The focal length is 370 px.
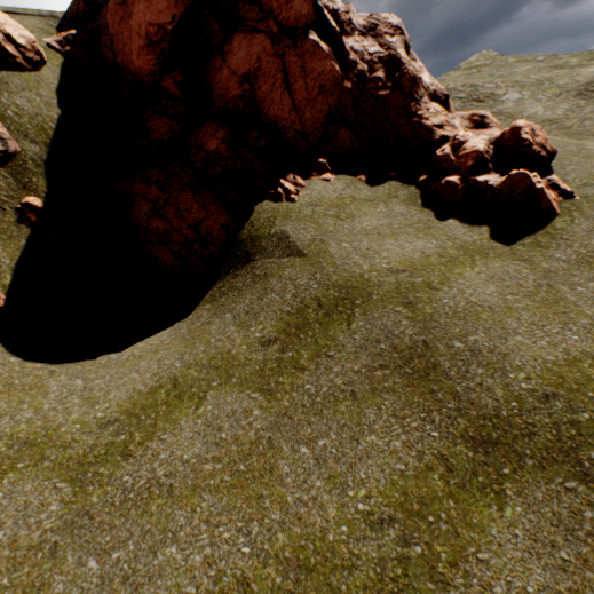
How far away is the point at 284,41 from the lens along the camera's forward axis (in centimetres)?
982

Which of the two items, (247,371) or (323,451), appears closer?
(323,451)

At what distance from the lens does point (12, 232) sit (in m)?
7.99

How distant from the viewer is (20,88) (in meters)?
9.28

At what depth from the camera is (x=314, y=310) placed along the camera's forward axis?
7044mm

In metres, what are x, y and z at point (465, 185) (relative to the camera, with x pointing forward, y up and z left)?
(9.47, 2.82, -4.25)

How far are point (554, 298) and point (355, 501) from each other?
5.23m

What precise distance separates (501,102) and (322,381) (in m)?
33.8

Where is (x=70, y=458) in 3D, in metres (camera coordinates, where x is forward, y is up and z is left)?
(5.44, -2.45, 3.45)

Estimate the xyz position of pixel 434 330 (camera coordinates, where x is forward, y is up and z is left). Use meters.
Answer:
(6.42, -0.57, -2.34)

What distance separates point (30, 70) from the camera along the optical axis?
32.3ft

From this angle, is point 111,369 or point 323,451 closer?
point 323,451

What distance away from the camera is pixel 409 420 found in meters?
5.61

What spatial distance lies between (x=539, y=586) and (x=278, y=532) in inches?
117

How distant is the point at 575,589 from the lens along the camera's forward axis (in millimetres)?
4228

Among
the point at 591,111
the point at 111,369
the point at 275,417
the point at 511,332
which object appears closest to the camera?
the point at 275,417

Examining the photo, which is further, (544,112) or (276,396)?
(544,112)

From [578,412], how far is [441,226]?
201 inches

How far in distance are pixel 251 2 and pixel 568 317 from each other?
10.4 meters

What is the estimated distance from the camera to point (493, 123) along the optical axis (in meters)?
11.3

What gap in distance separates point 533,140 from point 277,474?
32.5ft

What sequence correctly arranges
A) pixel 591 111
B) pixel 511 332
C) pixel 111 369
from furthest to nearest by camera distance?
pixel 591 111, pixel 111 369, pixel 511 332

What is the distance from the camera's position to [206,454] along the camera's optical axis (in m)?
5.39
